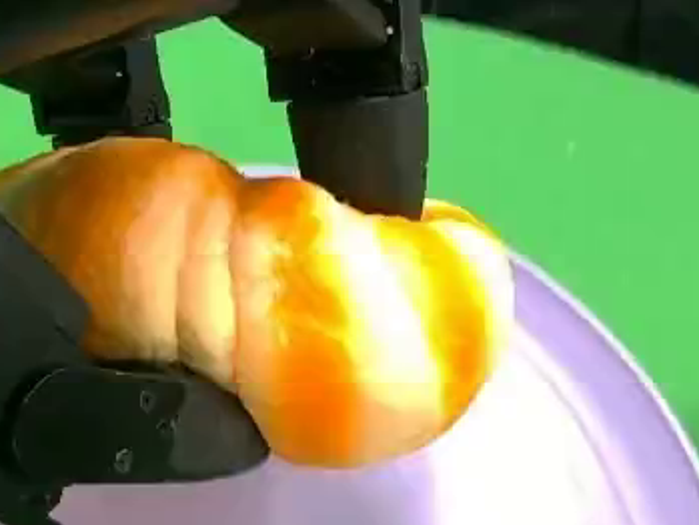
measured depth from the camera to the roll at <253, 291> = 11.0 centimetres
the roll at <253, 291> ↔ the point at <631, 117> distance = 40.1 centimetres
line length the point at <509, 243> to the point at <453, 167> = 5.4 centimetres
